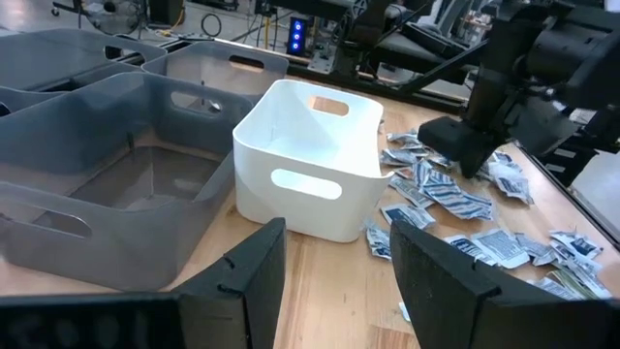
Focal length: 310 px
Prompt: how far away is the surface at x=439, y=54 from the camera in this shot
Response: roughly 38.5 inches

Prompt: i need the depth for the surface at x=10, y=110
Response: roughly 11.0 inches

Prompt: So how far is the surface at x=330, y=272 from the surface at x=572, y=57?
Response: roughly 11.7 inches

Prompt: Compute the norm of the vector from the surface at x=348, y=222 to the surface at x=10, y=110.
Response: roughly 12.7 inches

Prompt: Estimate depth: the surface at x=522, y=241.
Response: roughly 14.6 inches

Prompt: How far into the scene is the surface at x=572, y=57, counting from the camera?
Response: roughly 11.3 inches

